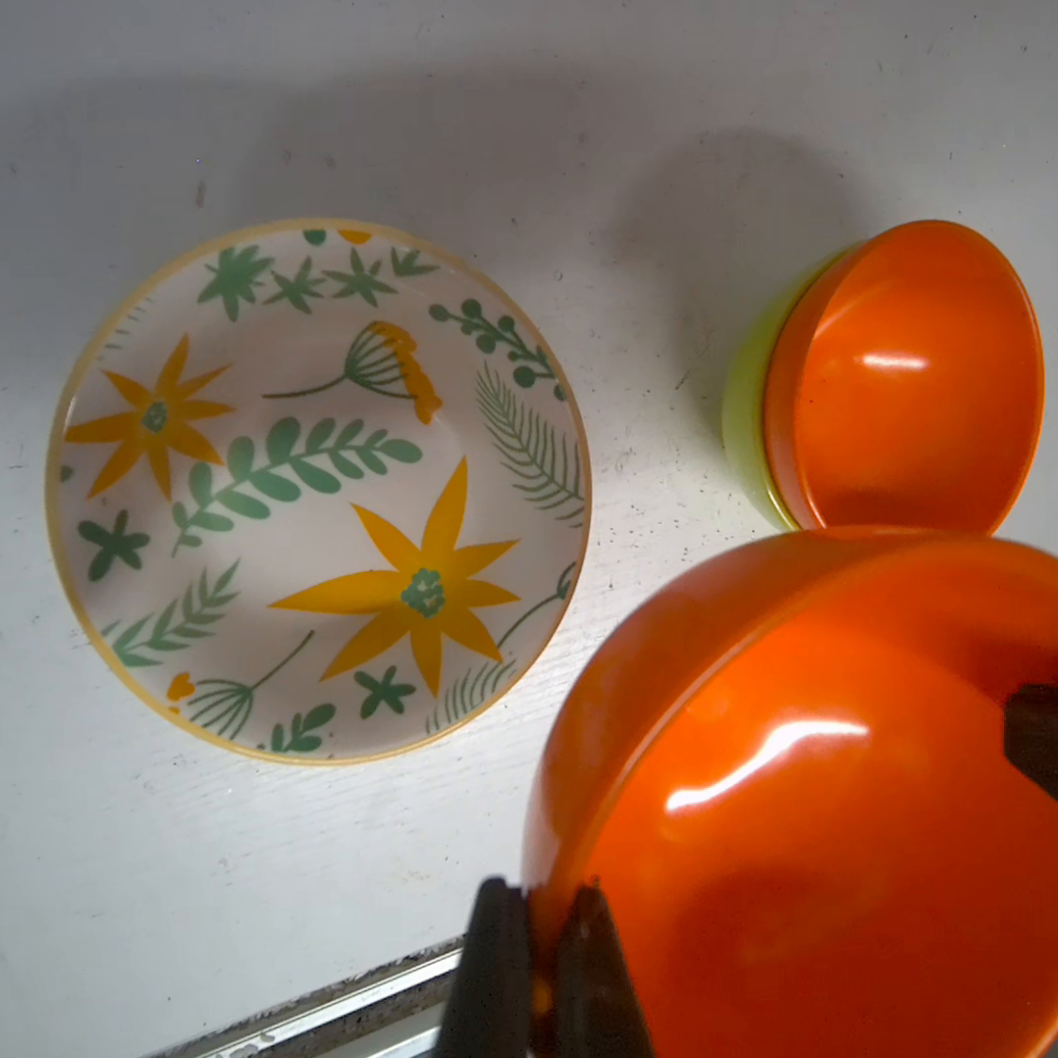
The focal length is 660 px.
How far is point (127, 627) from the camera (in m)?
0.153
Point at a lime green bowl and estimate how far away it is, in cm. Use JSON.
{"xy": [751, 456], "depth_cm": 24.4}
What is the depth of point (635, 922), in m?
0.132
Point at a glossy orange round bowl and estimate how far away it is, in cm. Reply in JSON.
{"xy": [902, 402], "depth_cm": 26.8}
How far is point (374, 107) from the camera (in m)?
0.228
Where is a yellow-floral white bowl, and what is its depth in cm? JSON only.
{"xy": [319, 468], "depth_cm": 19.6}
